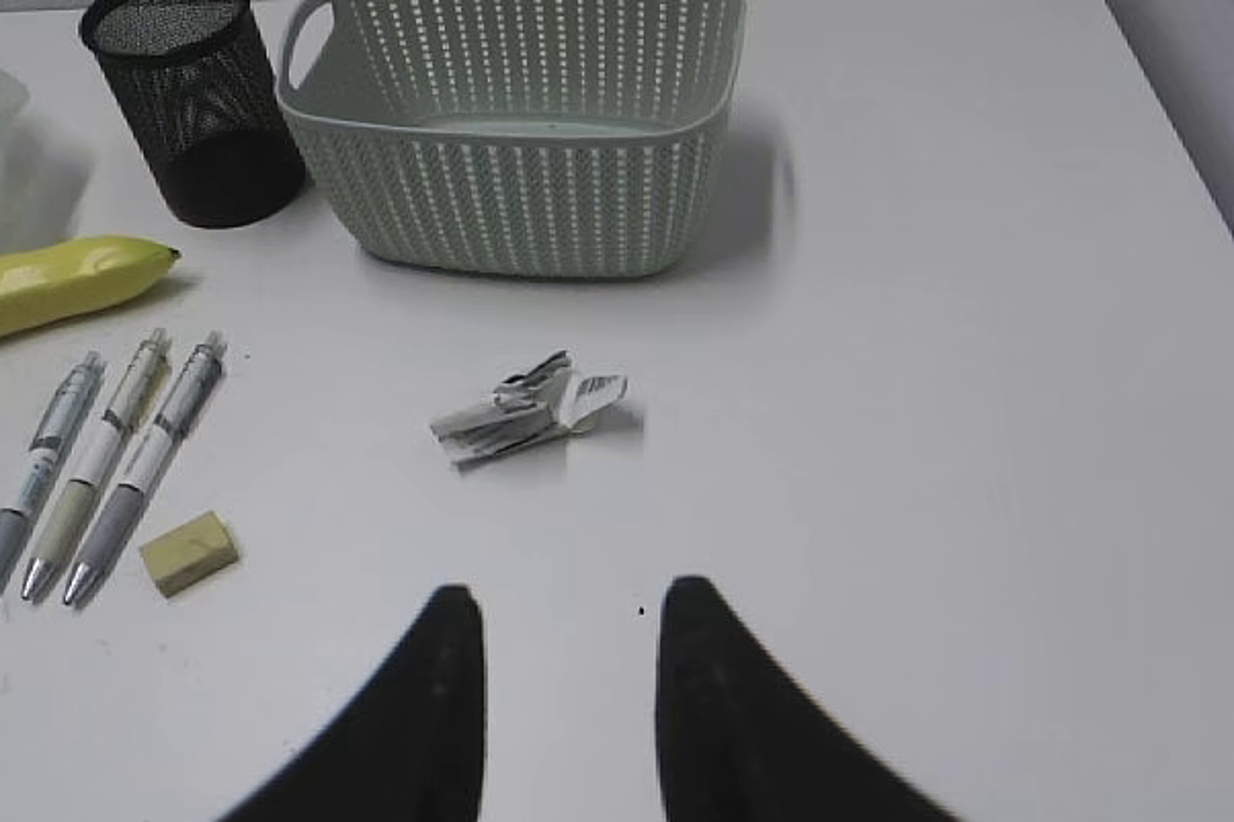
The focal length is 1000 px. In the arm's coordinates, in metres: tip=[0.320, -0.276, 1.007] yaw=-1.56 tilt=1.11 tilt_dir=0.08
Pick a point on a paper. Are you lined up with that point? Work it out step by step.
Paper: at (525, 406)
Where the gripper would land if lowered straight down: below the image
Offset right in the image ≈ -0.038 m
Offset up in the image ≈ 0.214 m
Image right, in the arm's axes = (cos(yaw), sin(yaw)) = (cos(-1.56), sin(-1.56)) = (0.011, -1.000)
Image up, in the arm's axes = (-sin(yaw), cos(yaw)) = (1.000, 0.011)
Move = offset right × image right + offset up × image up = -0.038 × (0.011, -1.000) + 0.214 × (1.000, 0.011) = (0.214, 0.040) m
Target = tip + move = (0.320, -0.276) + (0.214, 0.040) = (0.534, -0.236) m
Length of the move = √(0.214² + 0.040²) = 0.218 m
Lined up (within 0.02 m)? 0.218 ≥ 0.02, so no
